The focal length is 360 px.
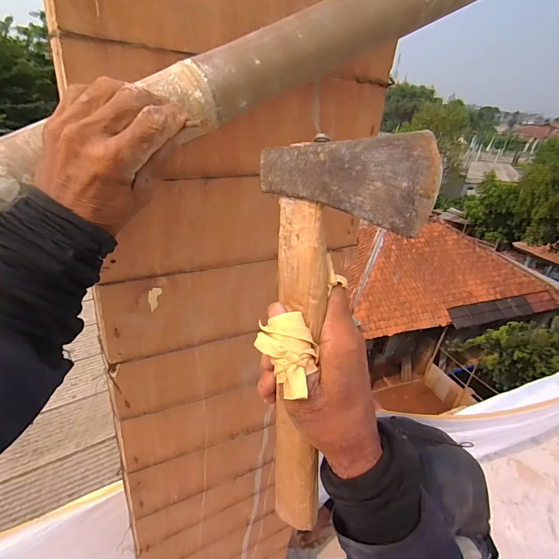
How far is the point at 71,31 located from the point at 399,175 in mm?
310

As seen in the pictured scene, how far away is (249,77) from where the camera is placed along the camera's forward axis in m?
0.328

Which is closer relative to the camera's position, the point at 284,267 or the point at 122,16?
the point at 284,267

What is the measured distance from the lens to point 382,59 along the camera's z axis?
0.472 m

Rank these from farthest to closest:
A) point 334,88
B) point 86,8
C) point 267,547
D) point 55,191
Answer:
point 267,547
point 334,88
point 86,8
point 55,191

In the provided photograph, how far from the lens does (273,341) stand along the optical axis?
0.248 metres

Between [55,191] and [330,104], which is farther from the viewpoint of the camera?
[330,104]

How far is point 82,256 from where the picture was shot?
25.6 cm

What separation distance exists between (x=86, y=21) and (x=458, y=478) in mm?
1386

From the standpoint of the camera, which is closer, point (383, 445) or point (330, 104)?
point (383, 445)

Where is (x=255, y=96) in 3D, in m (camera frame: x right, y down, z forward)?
(-0.023, -0.176, 0.344)

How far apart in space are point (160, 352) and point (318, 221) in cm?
36.2

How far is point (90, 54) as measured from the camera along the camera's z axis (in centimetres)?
32.4

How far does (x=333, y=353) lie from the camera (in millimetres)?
250

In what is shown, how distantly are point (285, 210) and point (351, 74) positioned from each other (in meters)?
0.308

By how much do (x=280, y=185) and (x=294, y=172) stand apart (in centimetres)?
1.4

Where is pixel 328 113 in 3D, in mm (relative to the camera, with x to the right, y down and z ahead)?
(65, -224, 479)

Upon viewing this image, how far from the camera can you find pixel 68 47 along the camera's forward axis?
1.028ft

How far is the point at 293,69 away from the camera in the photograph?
1.126ft

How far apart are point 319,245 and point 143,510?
685 mm

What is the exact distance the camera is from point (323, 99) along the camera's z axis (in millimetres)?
462

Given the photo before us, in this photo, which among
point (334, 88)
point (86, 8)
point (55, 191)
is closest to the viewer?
point (55, 191)

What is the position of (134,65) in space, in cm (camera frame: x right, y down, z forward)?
(-13.9, -20.5, 34.2)
